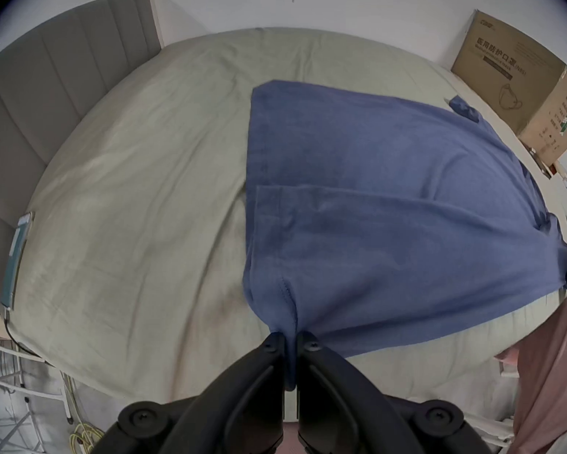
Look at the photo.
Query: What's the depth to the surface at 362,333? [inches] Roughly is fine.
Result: 5 in from the camera.
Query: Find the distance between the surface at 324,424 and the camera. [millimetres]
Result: 54 mm or so.
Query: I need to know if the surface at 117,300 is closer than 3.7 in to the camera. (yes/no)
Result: no
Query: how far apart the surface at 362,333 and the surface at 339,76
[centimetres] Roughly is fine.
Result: I'd say 42 cm.
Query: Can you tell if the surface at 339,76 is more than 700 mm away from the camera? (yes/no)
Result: no
